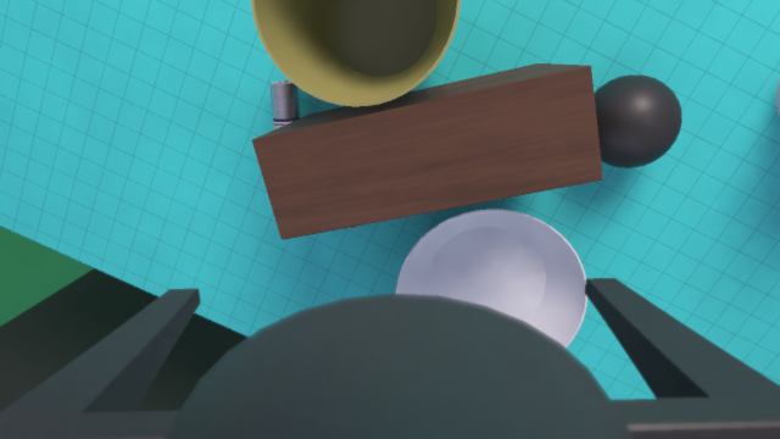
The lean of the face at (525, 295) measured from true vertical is 90°.
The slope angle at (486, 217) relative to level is 54°.
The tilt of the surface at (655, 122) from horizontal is 10°.
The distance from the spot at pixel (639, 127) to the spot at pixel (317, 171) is 18.4 cm.
